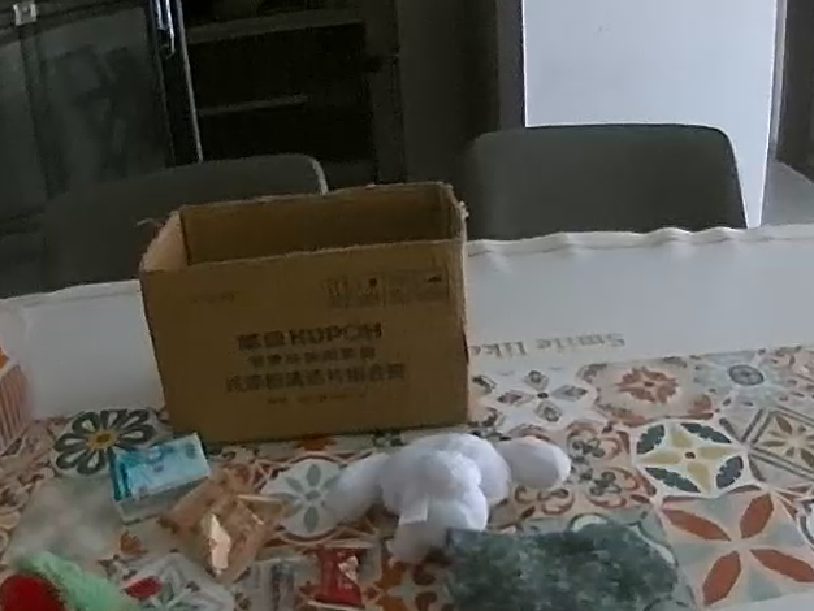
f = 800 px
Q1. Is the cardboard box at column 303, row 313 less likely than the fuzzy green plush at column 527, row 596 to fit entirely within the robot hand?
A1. yes

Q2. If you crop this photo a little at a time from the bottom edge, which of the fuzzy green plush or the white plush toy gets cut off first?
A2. the fuzzy green plush

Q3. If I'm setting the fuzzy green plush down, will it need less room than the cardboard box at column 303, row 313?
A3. yes

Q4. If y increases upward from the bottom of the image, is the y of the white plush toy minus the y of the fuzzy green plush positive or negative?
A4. positive

